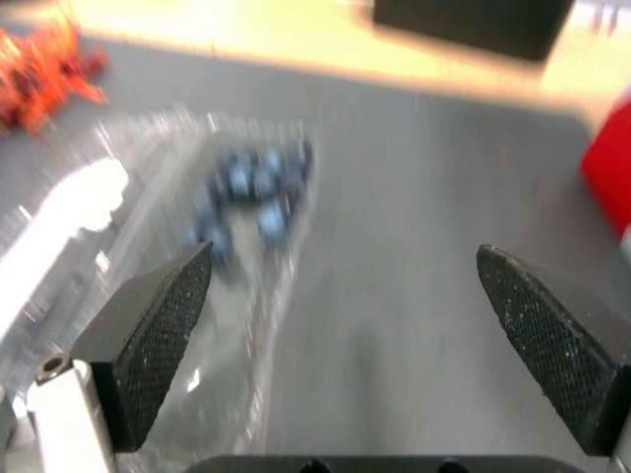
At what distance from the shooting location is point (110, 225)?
239 mm

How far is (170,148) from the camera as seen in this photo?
0.293 meters

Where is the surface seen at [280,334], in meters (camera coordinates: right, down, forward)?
(-0.022, 0.044, 0.195)

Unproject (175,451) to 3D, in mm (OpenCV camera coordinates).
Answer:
(-71, 80, 158)

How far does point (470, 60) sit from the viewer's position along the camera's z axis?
1.367 feet

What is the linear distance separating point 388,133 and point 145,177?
226 mm

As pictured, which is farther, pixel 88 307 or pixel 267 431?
pixel 88 307

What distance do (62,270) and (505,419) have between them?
0.938ft

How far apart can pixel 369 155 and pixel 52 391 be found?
26.7cm

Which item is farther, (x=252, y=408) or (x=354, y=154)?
(x=354, y=154)

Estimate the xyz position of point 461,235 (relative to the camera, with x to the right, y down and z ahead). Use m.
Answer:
(0.110, -0.002, 0.243)

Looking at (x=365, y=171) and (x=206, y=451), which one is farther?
(x=365, y=171)

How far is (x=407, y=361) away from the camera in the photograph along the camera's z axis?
18.7 cm

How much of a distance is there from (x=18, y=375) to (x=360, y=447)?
19.1 cm

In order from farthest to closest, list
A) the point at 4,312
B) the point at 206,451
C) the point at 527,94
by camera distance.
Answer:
the point at 527,94 > the point at 4,312 > the point at 206,451

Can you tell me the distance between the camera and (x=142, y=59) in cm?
39.3

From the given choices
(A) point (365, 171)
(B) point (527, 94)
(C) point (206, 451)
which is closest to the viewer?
(C) point (206, 451)

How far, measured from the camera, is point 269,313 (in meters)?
0.202

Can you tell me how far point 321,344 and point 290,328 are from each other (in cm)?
2.1

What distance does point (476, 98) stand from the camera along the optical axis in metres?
0.361

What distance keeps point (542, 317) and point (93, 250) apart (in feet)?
0.860

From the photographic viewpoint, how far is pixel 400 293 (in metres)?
0.213

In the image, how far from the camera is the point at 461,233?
24.4cm
